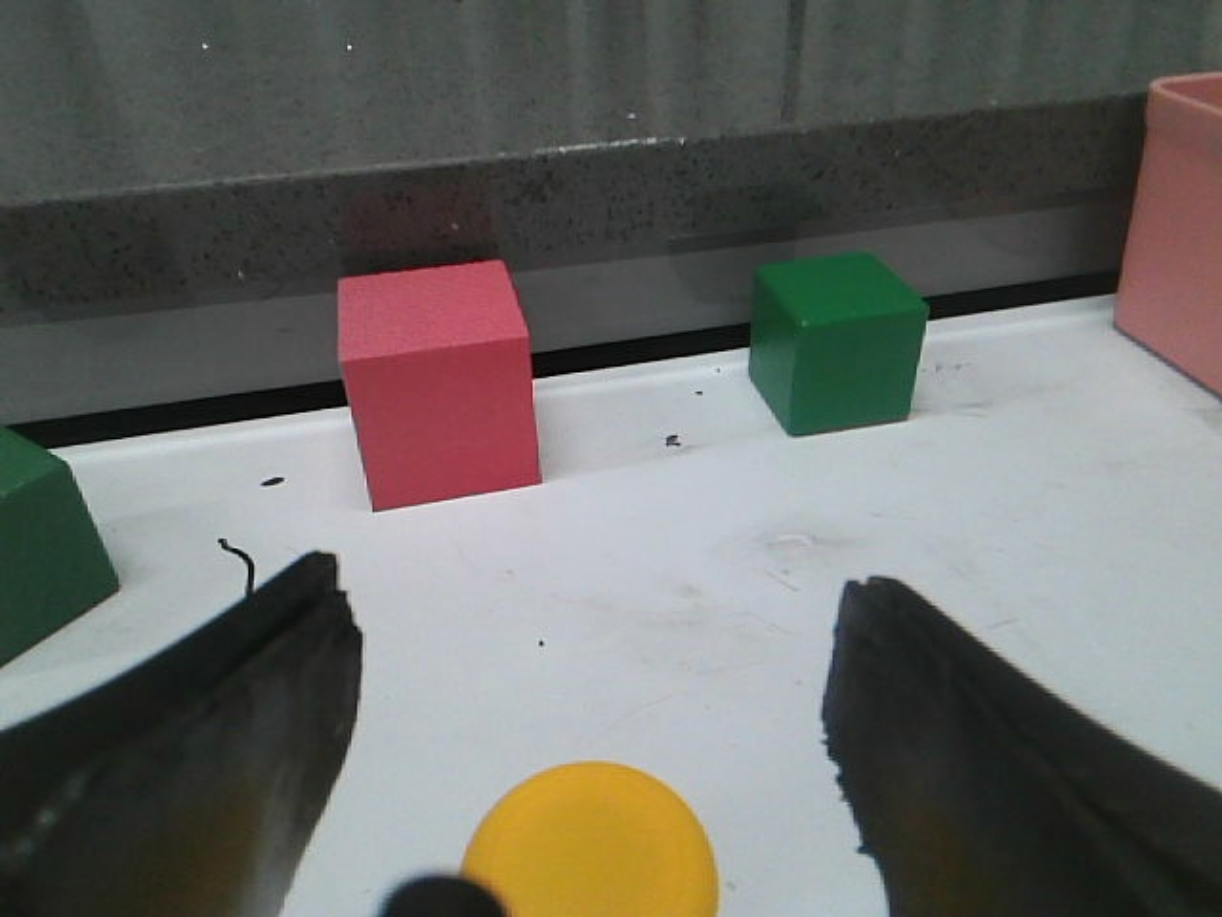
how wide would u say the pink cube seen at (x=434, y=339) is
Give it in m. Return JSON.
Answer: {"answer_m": 0.059}
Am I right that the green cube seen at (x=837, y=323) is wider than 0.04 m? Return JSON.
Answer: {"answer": true}
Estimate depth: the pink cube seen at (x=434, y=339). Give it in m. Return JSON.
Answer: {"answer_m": 0.299}
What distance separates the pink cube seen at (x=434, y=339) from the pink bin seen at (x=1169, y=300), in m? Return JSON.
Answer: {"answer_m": 0.290}
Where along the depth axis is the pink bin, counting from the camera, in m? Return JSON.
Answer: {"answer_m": 0.376}
